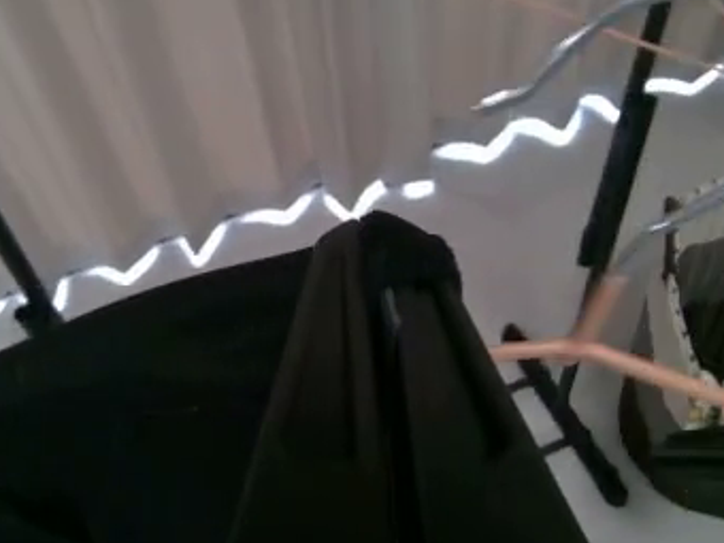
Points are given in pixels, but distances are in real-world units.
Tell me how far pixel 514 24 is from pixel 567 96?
30.2 centimetres

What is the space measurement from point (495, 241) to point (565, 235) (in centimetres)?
16.5

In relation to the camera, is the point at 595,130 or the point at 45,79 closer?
the point at 45,79

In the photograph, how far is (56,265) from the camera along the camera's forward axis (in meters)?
1.466

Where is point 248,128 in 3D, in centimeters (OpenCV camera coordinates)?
(-23.6, -29.7, 143.1)

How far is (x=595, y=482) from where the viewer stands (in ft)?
4.179

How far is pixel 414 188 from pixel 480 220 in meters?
0.181

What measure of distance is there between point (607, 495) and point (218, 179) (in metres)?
0.989

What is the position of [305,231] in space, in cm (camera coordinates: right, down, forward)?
(-13.1, -9.3, 162.7)

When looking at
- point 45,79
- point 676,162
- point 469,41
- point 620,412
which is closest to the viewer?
point 45,79

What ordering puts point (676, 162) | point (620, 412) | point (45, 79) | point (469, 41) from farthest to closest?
point (676, 162), point (469, 41), point (620, 412), point (45, 79)

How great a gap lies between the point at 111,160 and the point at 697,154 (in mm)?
1433

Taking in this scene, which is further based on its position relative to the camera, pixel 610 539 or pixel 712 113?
pixel 712 113

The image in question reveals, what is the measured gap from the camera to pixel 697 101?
1.916m

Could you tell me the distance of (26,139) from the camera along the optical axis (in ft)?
3.999

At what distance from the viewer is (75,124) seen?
124.4 cm

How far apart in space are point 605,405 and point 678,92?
3.142 feet

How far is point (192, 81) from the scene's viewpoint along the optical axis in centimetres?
129.9

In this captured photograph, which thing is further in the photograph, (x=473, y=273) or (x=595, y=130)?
(x=595, y=130)

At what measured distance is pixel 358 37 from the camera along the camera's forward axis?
54.26 inches

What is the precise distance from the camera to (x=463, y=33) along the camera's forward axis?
1497 mm

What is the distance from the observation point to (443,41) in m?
1.486

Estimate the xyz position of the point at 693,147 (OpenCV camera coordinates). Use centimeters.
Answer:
(84.8, -31.6, 182.4)
